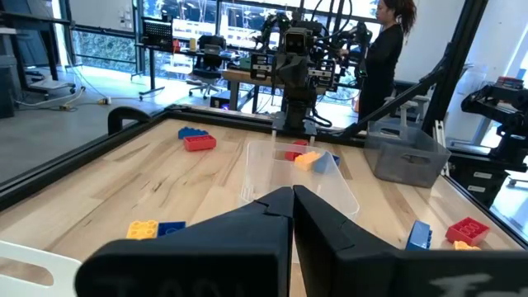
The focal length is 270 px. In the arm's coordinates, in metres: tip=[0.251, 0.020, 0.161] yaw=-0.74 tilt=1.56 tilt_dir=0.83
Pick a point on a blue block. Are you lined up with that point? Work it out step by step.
Blue block: at (418, 242)
Where the gripper would land, going straight down: below the picture
Error right in the picture ≈ 0.218 m
Error up in the picture ≈ 0.195 m
Picture right, in the arm's axes = (cos(yaw), sin(yaw)) = (cos(-0.74), sin(-0.74)) = (0.738, -0.674)
Picture up, in the arm's axes = (-sin(yaw), cos(yaw)) = (0.674, 0.738)
Move = error right × picture right + error up × picture up = 0.218 × (0.738, -0.674) + 0.195 × (0.674, 0.738) = (0.292, -0.003) m
New position = tip + move = (0.251, 0.020) + (0.292, -0.003) = (0.543, 0.017) m
Length of the move = √(0.292² + (-0.003)²) = 0.292 m
Lined up (within 0.02 m)? 0.292 ≥ 0.02, so no
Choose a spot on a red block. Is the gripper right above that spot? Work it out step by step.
Red block: at (468, 231)
Where the gripper would land, going straight down: below the picture
Error right in the picture ≈ 0.317 m
Error up in the picture ≈ 0.234 m
Picture right, in the arm's axes = (cos(yaw), sin(yaw)) = (cos(-0.74), sin(-0.74)) = (0.738, -0.674)
Picture up, in the arm's axes = (-sin(yaw), cos(yaw)) = (0.674, 0.738)
Move = error right × picture right + error up × picture up = 0.317 × (0.738, -0.674) + 0.234 × (0.674, 0.738) = (0.392, -0.041) m
New position = tip + move = (0.251, 0.020) + (0.392, -0.041) = (0.643, -0.021) m
Length of the move = √(0.392² + (-0.041)²) = 0.394 m
Lined up (within 0.02 m)? 0.394 ≥ 0.02, so no
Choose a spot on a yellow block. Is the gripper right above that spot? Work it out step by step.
Yellow block: at (142, 230)
Where the gripper would land, going straight down: below the picture
Error right in the picture ≈ -0.134 m
Error up in the picture ≈ 0.162 m
Picture right, in the arm's axes = (cos(yaw), sin(yaw)) = (cos(-0.74), sin(-0.74)) = (0.738, -0.674)
Picture up, in the arm's axes = (-sin(yaw), cos(yaw)) = (0.674, 0.738)
Move = error right × picture right + error up × picture up = -0.134 × (0.738, -0.674) + 0.162 × (0.674, 0.738) = (0.010, 0.210) m
New position = tip + move = (0.251, 0.020) + (0.010, 0.210) = (0.261, 0.230) m
Length of the move = √(0.010² + 0.210²) = 0.210 m
Lined up (within 0.02 m)? 0.210 ≥ 0.02, so no
